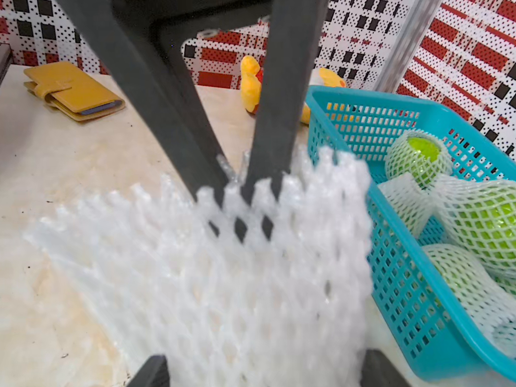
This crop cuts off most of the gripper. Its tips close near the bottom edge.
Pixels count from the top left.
Query: For the blue bin near (355,124), what's the left/right correction for the gripper? Round it.
Result: 14 centimeters to the right
Query: how far do the fingers have to go forward to get to the blue bin near (355,124)
Round it.
Result: Approximately 40 centimeters
